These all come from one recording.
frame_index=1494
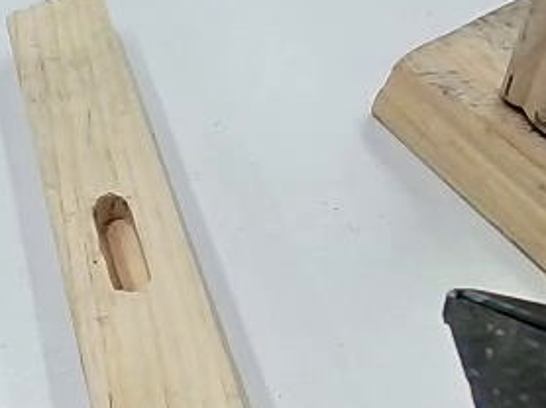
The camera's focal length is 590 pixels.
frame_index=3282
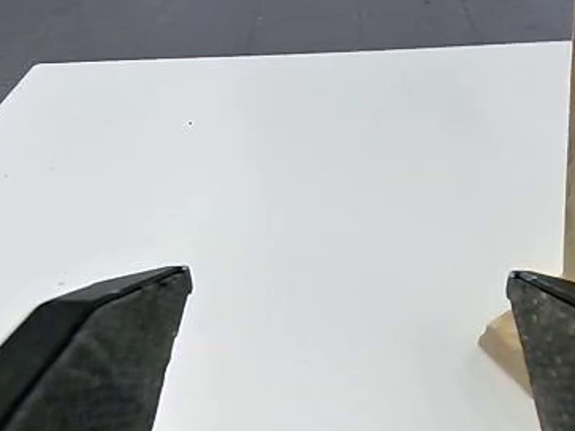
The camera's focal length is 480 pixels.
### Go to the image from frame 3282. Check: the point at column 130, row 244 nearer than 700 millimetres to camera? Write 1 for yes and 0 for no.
1

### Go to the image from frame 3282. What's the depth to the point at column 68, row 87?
476 millimetres

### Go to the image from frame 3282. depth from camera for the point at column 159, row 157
384 millimetres

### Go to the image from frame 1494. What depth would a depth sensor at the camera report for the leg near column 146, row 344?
141 millimetres

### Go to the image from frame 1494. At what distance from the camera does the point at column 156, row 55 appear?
234 millimetres

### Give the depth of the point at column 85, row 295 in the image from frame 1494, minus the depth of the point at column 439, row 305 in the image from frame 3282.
-102 millimetres

